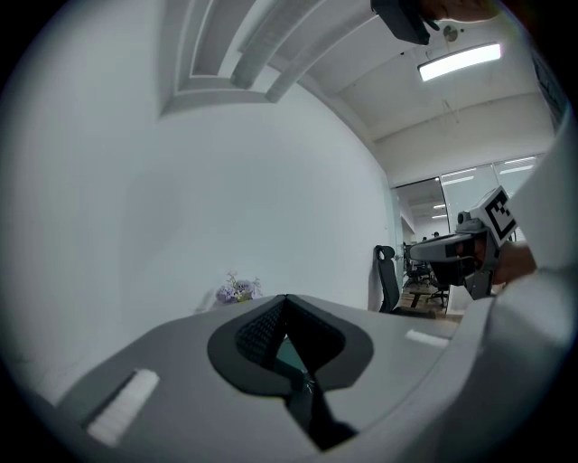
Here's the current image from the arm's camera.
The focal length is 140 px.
(1) Range to the point at 313,241? No need to be exact.
Solution: 29 inches.
(2) What's farther from the viewpoint: the point at 173,309 or the point at 312,118?
Solution: The point at 312,118.
(3) How far into the scene is the point at 306,205, counting from the camera? No need to be exact.
Solution: 28 inches.
(4) State how much farther from the camera the point at 223,152 is than the point at 177,258. No need to be exact.
Solution: 5 inches.
(5) The point at 359,307 is how far from the camera? No need to be exact.
Solution: 40 inches.
(6) If I drew a straight line from the point at 313,241 to the point at 223,152, how long would it be? No need to be exact.
Solution: 24 inches.
(7) Let me check the distance from the point at 173,309 to the point at 359,307. No need to be exact.
Solution: 50 inches.
